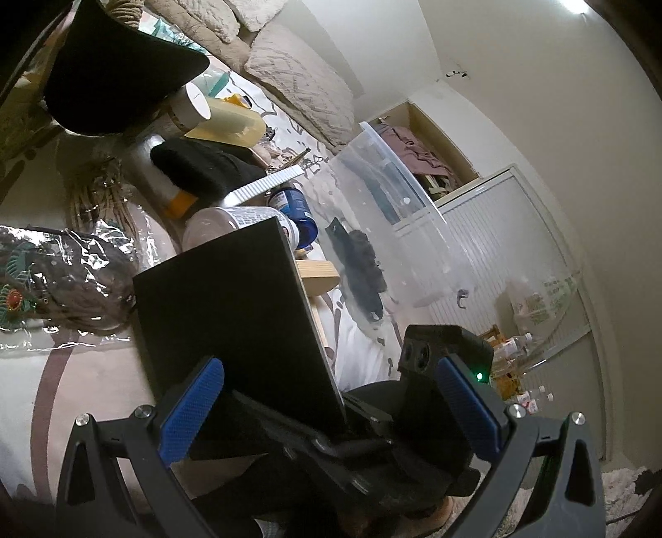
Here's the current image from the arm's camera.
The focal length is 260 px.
The camera sees the dark cloth at (360, 272) at a depth of 494 mm.
The spot at (332, 238) is at a depth of 517 mm.
Relative to the camera, the spot at (335, 124) sits at a depth of 1005 mm.
Measured in 3D, the distance from the spot at (248, 211) to the dark cloth at (360, 272) is 328 mm.
